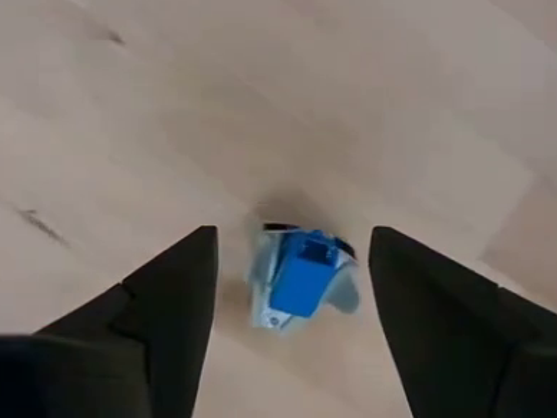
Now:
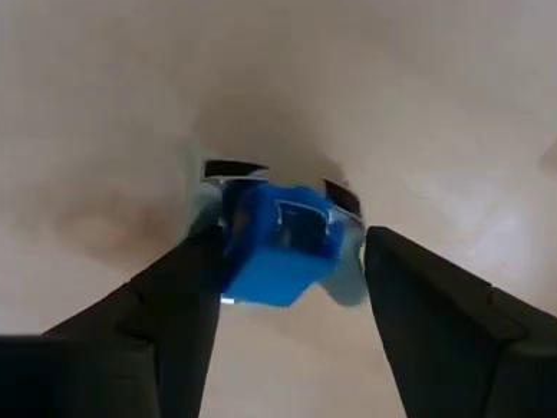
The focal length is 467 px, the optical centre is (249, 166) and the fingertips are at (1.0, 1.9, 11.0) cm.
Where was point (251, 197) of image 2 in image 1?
[289, 238]
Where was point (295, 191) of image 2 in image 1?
[314, 233]
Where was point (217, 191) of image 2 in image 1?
[270, 242]
